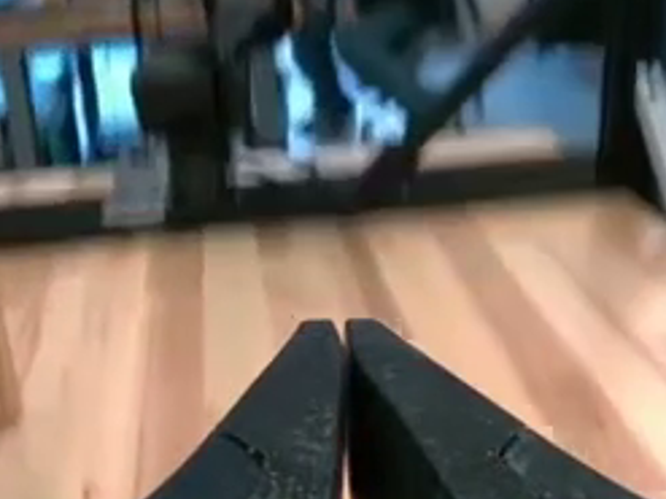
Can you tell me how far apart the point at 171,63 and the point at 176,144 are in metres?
0.072

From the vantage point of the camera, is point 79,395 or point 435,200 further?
point 435,200

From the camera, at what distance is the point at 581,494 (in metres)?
0.066

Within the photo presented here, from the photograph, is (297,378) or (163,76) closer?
(297,378)

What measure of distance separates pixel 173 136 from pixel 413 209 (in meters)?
0.217

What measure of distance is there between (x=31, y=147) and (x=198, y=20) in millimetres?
1650

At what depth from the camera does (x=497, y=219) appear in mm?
751

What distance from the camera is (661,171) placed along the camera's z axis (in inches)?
29.39

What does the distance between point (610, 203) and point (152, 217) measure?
396 millimetres

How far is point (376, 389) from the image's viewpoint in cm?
8.6

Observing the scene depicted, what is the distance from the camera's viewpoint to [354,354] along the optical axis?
0.095m

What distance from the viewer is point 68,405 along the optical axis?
0.514 metres

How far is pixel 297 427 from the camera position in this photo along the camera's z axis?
7.6 cm

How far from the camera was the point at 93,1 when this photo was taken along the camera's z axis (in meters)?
2.089

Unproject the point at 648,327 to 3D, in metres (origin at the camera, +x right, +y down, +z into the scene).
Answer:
(0.201, 0.049, 0.581)

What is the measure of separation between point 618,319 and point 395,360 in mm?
528

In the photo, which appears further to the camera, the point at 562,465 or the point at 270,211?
the point at 270,211

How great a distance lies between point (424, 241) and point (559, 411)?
24.1 centimetres

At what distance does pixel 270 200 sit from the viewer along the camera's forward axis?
0.758 meters

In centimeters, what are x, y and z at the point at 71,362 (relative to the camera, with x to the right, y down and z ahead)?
(-17.1, 7.3, 55.9)

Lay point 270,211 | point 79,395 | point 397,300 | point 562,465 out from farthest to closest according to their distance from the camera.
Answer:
point 270,211 > point 397,300 > point 79,395 > point 562,465

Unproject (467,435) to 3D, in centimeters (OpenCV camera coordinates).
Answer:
(1.1, 1.6, 7.5)

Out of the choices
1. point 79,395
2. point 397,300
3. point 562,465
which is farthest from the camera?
point 397,300
